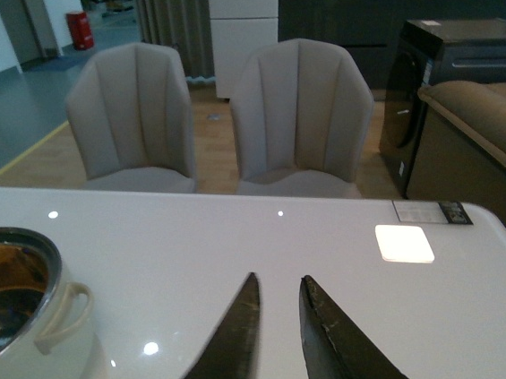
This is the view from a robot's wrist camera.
how far do the fingers have to go forward to get to the pot at (27, 327) Answer: ~152 mm
Where do I need to move, side to side and up and down, to be pointing at the pot at (27, 327)? Answer: left: 215 mm; down: 193 mm
